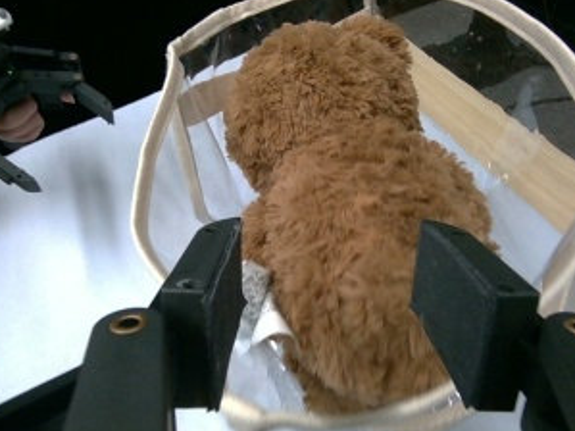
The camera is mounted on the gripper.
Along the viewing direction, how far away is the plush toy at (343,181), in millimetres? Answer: Approximately 205 mm.
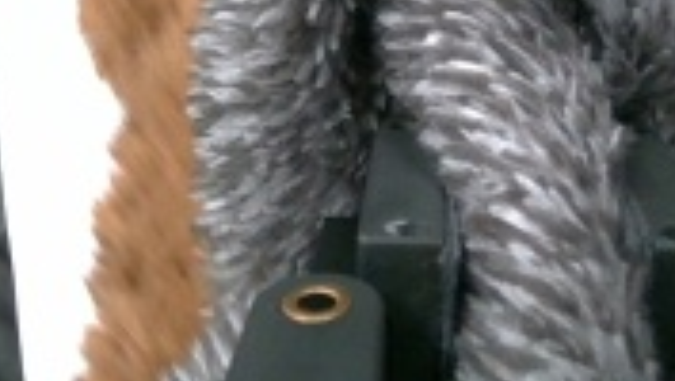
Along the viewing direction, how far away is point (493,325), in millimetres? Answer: Approximately 75 mm.
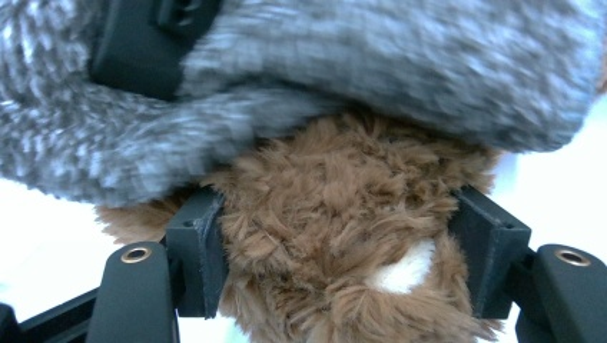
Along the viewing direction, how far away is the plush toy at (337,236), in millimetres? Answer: Approximately 80 mm.
